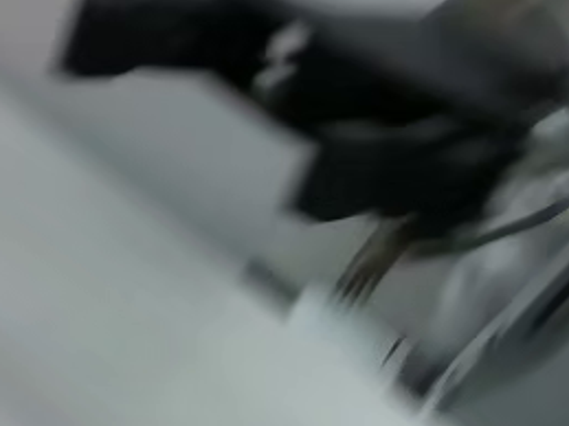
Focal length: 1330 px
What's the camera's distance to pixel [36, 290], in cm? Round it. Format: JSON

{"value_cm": 61}

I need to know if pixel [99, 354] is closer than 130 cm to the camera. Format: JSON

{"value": true}

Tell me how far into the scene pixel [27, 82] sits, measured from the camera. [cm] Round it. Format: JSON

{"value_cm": 78}

